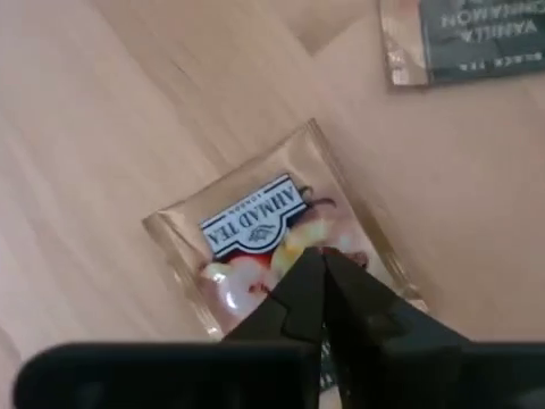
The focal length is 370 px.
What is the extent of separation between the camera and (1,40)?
13.2 centimetres

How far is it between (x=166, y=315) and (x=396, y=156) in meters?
0.093

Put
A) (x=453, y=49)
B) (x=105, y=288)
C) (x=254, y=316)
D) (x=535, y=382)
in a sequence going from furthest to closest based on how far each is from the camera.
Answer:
(x=105, y=288)
(x=453, y=49)
(x=254, y=316)
(x=535, y=382)

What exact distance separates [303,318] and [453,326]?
0.250 ft

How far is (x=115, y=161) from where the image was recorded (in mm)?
128

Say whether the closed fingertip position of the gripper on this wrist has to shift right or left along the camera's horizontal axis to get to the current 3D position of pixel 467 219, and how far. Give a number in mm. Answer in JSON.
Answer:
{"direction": "right", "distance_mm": 45}

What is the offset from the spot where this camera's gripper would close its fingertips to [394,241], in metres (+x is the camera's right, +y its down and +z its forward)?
(0.022, -0.006, 0.007)

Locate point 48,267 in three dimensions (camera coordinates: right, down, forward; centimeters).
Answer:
(-7.8, 2.2, 13.2)

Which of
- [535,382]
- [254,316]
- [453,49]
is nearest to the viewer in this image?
[535,382]

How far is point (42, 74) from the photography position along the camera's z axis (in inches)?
5.13

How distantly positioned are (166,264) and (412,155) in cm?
8.8

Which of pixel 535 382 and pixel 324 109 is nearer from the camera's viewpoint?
pixel 535 382

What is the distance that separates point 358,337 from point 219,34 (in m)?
0.102

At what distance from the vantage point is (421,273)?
115 mm

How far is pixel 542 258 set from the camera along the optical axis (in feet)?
0.360

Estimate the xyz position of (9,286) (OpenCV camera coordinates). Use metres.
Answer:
(-0.092, 0.029, 0.134)

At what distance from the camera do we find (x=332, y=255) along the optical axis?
0.095 meters

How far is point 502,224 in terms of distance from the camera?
0.111 meters

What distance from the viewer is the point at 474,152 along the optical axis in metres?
0.112

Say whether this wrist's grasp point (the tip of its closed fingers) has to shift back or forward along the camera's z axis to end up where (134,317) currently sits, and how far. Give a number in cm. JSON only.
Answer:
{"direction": "forward", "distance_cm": 2.0}

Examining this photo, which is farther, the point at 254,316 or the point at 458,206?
the point at 458,206

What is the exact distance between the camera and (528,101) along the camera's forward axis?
10.9 cm

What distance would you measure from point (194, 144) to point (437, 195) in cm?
8.0

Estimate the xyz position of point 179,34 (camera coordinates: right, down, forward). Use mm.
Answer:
(-30, -56, 123)

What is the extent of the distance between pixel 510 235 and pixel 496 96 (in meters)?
0.044

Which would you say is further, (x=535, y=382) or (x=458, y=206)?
(x=458, y=206)

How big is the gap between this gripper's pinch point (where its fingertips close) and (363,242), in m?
0.015
